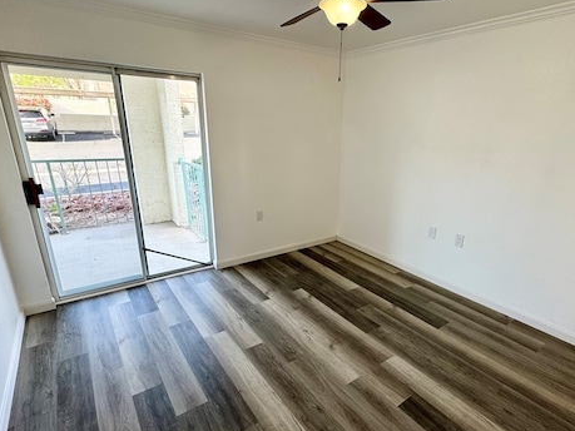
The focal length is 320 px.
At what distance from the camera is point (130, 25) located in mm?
2726

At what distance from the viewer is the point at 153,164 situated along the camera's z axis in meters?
4.38

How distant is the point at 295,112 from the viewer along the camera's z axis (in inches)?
145

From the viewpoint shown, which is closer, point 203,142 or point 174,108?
point 203,142

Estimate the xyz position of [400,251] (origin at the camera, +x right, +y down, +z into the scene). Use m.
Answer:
(1.31, 0.42, 3.51)

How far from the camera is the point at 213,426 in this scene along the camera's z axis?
1.68m

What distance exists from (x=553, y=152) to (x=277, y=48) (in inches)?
106

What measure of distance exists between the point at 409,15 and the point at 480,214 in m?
1.74

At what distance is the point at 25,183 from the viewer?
260cm

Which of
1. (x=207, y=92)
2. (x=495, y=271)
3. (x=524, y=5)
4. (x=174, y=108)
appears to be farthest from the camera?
(x=174, y=108)

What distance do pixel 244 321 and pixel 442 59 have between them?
2.88 meters

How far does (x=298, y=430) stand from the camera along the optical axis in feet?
5.33

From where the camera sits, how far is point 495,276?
2.65 metres

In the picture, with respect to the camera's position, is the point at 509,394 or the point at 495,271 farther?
the point at 495,271

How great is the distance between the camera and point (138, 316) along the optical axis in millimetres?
2709

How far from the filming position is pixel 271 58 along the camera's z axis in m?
3.38

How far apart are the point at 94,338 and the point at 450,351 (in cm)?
262

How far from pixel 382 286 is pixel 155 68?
2.87 m

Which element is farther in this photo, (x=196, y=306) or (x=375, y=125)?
(x=375, y=125)

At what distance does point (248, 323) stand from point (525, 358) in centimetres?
207

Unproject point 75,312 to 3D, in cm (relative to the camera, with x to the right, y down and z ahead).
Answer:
(-175, 83, 278)

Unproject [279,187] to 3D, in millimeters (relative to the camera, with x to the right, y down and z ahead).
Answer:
(-66, -321, 3806)

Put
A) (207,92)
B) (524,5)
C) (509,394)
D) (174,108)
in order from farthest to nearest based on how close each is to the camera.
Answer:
(174,108), (207,92), (524,5), (509,394)
